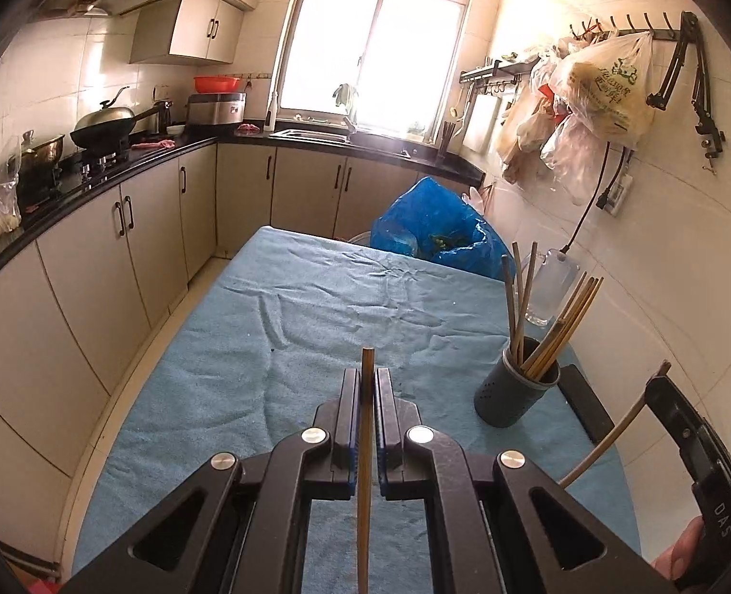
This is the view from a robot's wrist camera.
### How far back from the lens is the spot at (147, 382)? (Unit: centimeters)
I'd estimate 26.5 centimeters.

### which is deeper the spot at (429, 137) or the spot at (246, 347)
The spot at (429, 137) is farther.

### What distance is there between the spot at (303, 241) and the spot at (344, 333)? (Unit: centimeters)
Roughly 27.0 centimeters.

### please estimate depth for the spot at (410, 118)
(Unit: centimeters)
175.4 centimeters.

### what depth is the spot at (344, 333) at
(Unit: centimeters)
41.9 centimeters, roughly.

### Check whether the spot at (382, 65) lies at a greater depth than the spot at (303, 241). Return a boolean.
true

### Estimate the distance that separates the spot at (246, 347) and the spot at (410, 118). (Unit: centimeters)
The distance is about 196.8 centimeters.

